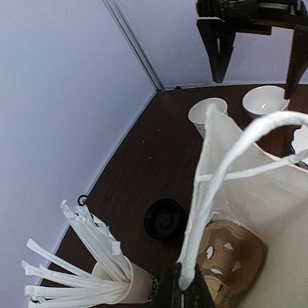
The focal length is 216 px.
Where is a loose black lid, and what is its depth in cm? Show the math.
Location: (165, 217)
Opposite edges: (158, 240), (172, 199)
Apparent size = √((172 − 158)² + (240 − 199)²) = 43 px
True size ≈ 8.9 cm
Depth = focal length × true size ÷ apparent size = 216 × 8.9 ÷ 43 = 44.7 cm
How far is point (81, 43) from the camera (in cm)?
57.0
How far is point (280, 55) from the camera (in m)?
0.575
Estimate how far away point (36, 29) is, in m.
0.439
